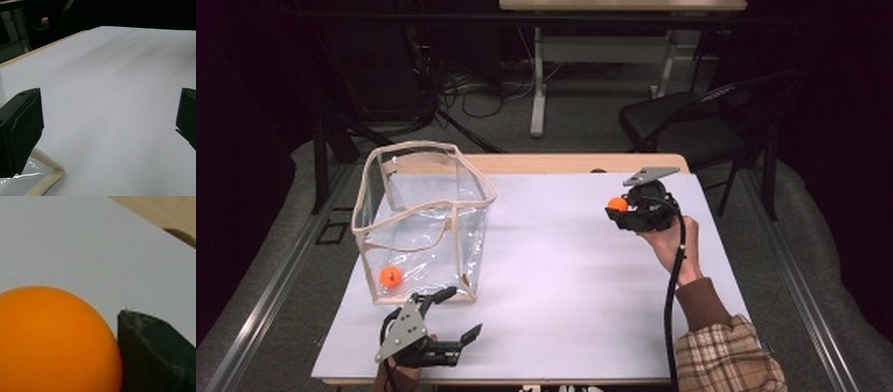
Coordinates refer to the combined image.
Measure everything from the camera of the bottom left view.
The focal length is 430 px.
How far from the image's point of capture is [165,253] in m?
0.338

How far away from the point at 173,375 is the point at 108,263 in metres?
0.244

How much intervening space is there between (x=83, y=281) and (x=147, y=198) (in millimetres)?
136

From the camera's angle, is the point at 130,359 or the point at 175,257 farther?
the point at 175,257

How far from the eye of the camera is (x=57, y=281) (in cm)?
29.8

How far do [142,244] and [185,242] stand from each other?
0.060m

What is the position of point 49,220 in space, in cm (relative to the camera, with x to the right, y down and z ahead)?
(-3.7, -5.6, 32.7)

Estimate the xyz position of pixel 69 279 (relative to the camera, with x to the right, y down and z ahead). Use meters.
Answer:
(-0.021, -0.010, 0.301)

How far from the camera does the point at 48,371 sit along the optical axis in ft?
0.267

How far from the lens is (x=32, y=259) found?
30.2 cm

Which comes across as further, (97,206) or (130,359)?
(97,206)

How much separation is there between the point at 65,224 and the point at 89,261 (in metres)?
0.037

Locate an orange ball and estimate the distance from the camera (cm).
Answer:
(38, 371), 8.1 cm

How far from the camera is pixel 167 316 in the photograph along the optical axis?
1.005ft

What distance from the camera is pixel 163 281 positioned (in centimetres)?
32.3

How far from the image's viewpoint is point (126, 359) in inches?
3.80

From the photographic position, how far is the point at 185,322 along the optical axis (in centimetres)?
30.8
